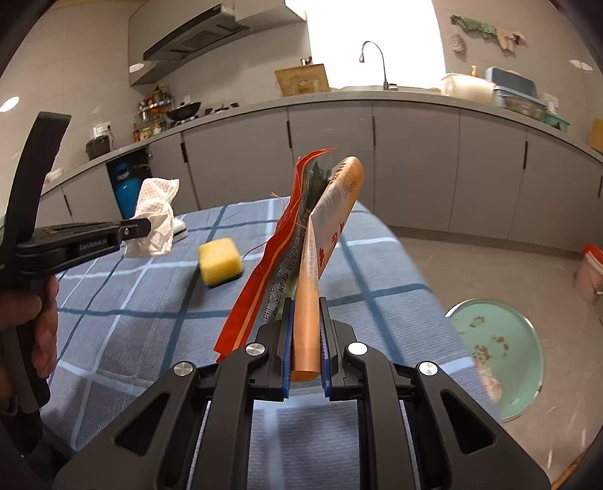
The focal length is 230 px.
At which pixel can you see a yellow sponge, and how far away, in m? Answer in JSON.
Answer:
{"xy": [221, 260], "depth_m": 0.272}

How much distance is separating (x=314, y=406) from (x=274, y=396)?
10.4cm

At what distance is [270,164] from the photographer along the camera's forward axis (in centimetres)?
124.4

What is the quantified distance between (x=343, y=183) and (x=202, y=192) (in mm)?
1598

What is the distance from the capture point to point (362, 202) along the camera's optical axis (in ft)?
3.875

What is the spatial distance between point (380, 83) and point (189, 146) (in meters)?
1.373

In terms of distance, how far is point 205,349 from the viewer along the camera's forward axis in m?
0.193

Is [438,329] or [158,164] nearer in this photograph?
[438,329]

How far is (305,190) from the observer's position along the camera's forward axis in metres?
0.140

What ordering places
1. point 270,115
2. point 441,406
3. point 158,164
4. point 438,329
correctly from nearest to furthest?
point 441,406, point 438,329, point 270,115, point 158,164

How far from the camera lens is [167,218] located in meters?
0.207

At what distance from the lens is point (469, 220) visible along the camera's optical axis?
0.992 meters

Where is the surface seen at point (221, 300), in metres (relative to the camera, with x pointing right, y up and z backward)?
(-0.094, -0.061, -0.254)

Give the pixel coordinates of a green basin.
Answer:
(528, 358)

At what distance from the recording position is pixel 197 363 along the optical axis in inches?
7.05

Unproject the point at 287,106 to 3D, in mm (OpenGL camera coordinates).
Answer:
(-75, 716, -1024)

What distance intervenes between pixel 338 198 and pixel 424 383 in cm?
11.9

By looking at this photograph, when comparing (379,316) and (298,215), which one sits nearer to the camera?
(298,215)

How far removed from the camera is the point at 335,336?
8.6 centimetres
